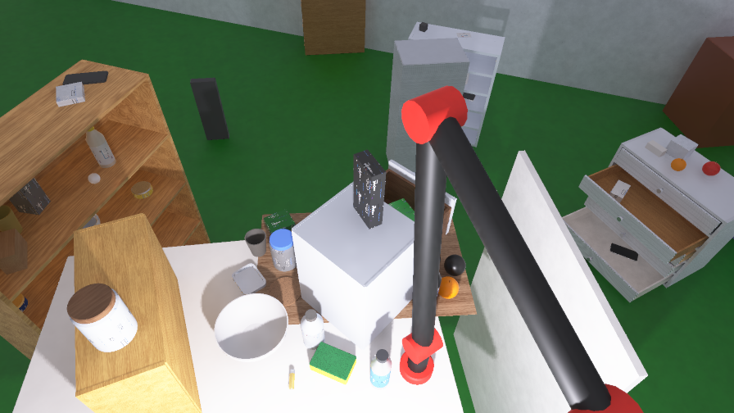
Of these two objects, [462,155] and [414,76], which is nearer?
[462,155]

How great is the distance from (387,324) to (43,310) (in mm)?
1300

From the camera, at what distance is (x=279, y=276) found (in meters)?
1.431

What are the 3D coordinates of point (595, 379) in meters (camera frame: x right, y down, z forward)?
(0.287, 0.218, 0.584)

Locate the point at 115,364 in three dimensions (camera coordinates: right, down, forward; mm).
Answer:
(-503, 316, 929)

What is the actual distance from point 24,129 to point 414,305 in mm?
1402

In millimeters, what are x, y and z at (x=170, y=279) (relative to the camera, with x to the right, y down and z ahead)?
(-546, 204, 1289)

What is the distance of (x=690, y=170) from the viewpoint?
92.16 inches

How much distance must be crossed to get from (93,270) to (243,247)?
48.6 cm

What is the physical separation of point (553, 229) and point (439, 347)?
1.459 feet

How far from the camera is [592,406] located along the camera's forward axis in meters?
0.575

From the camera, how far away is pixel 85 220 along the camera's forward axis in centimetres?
162.9

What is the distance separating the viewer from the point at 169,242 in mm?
2268

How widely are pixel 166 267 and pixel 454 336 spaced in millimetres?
1487

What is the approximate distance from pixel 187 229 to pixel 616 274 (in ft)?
7.333

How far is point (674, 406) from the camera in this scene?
6.875ft

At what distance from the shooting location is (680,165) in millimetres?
2291

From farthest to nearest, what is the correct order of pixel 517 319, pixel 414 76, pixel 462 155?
pixel 414 76, pixel 517 319, pixel 462 155

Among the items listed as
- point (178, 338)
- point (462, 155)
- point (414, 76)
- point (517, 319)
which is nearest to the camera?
point (462, 155)

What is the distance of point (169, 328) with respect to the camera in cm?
107.4

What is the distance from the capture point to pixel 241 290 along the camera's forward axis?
1383 mm

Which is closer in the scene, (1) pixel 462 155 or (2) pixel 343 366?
(1) pixel 462 155

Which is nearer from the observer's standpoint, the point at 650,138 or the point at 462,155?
the point at 462,155
